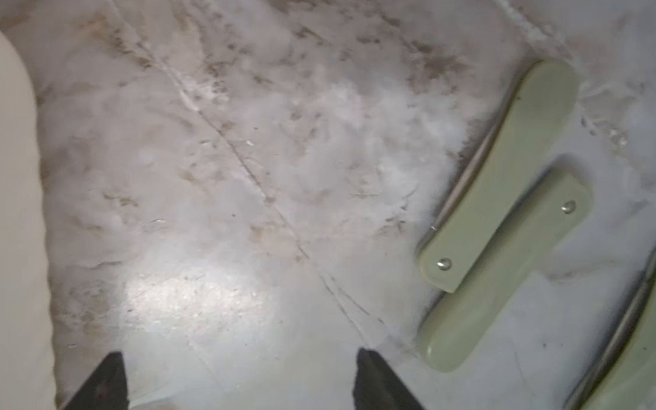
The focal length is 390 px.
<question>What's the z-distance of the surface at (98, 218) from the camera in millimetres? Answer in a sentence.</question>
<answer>I'd say 163 millimeters.</answer>
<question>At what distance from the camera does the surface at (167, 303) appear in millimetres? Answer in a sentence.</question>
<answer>It's 183 millimeters away.</answer>
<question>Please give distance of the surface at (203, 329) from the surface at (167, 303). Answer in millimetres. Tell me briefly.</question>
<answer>Around 21 millimeters, point to point.</answer>
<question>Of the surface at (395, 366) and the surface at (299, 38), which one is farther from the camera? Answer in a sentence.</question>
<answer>The surface at (395, 366) is the more distant one.</answer>
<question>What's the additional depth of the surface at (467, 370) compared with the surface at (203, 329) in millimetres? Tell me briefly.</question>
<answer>34 millimeters behind.</answer>
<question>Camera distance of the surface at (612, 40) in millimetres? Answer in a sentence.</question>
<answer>It's roughly 183 millimeters from the lens.</answer>
